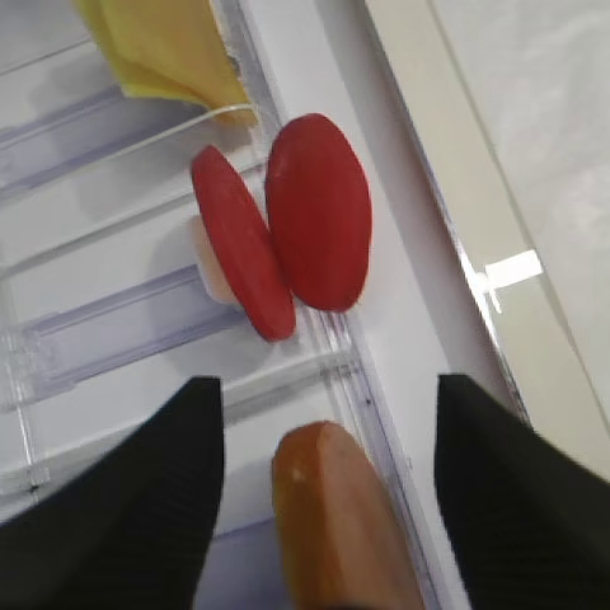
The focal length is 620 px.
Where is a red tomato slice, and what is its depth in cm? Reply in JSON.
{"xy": [231, 219], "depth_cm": 23.9}
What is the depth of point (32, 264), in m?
0.334
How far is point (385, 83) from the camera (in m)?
0.310
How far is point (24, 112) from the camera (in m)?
0.350
